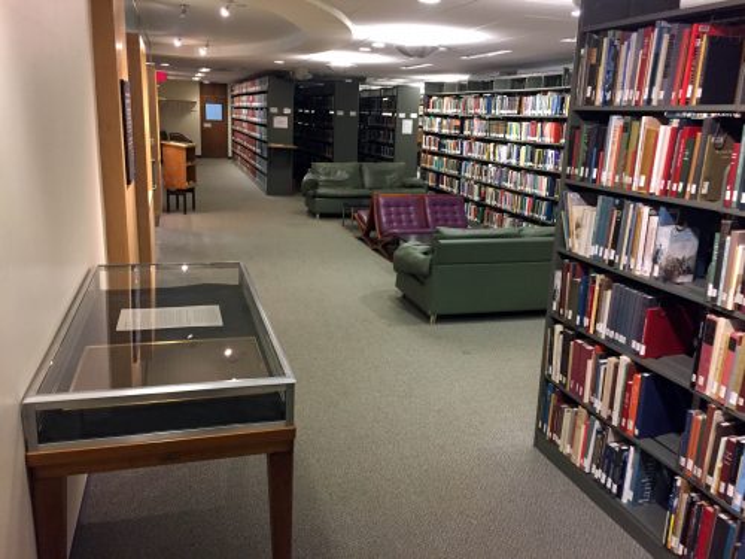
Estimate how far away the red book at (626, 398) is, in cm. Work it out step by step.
Opposite edges: (629, 375), (622, 428)
Actual size ≈ 23.5 cm
Size in pixels = √((629 − 622)² + (428 − 375)²) = 53 px
Focal length ≈ 610 px
Distance from the camera = focal length × actual size / size in pixels = 610 × 23.5 / 53 = 270.5 cm
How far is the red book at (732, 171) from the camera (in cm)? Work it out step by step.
Opposite edges: (736, 143), (729, 207)
Actual size ≈ 22.5 cm
Size in pixels = √((736 − 729)² + (207 − 143)²) = 64 px
Distance from the camera = focal length × actual size / size in pixels = 610 × 22.5 / 64 = 214.5 cm
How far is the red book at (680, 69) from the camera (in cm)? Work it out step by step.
Opposite edges: (688, 25), (673, 105)
Actual size ≈ 31.5 cm
Size in pixels = √((688 − 673)² + (105 − 25)²) = 81 px
Distance from the camera = focal length × actual size / size in pixels = 610 × 31.5 / 81 = 237.2 cm
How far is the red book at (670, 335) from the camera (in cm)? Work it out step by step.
Opposite edges: (642, 333), (694, 333)
Actual size ≈ 22.2 cm
Size in pixels = 694 − 642 = 52 px
Distance from the camera = focal length × actual size / size in pixels = 610 × 22.2 / 52 = 260.4 cm
